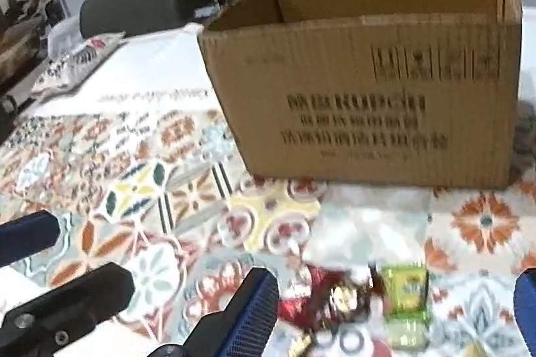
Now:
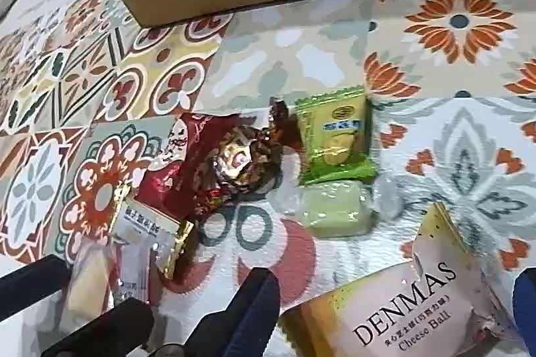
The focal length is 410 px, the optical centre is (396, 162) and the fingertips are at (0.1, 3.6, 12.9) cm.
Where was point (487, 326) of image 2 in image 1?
out of view
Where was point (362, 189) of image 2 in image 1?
[423, 326]
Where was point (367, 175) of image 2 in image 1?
[426, 319]
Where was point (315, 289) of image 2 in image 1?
out of view
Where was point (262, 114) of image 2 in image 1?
[357, 272]
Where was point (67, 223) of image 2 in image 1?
[191, 315]
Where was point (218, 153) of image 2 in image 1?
[333, 295]
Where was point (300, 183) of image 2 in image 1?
[383, 318]
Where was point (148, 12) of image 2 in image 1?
[260, 167]
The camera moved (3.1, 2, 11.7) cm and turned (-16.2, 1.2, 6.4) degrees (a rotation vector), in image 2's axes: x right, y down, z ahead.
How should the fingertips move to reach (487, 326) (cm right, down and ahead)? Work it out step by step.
In image 1: out of view, so can't triangulate
Depth ≈ 11.2 cm
Right of the camera ≈ 2.7 cm
Down from the camera ≈ 4.8 cm
From the fingertips = (right, down, depth) - fingertips = (2.7, 4.8, 11.2) - (0.1, 3.6, 12.9) = (2.6, 1.2, -1.7) cm
Between the fingers? maybe
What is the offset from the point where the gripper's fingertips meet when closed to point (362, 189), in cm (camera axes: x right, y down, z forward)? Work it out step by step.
In image 1: (423, 326)
Lens distortion: small
Without the rotation = (423, 326) rotated by (16.2, -1.2, -6.4) degrees = (424, 199)
Shift in x = 424 - 362 = 62 px
Pixels from centre = 424 - 396 = 28 px
Depth = (focal length * move right - pixels from centre * move ahead) / shift = (410 * 3.1 - 28 * 11.7) / 62 = (1271 - 327.6) / 62 = 943.4 / 62 = 15.2 cm
Right of the camera = (x - centre x) * depth / focal length = (362 - 396) * 15.2 / 410 = -1.3 cm
Down from the camera = (y - centre y) * depth / focal length = (189 - 162) * 15.2 / 410 = 1.0 cm
From the fingertips = (right, down, depth) - fingertips = (-1.3, 1.0, 15.2) - (0.1, 3.6, 12.9) = (-1.4, -2.6, 2.3) cm
Between the fingers? no
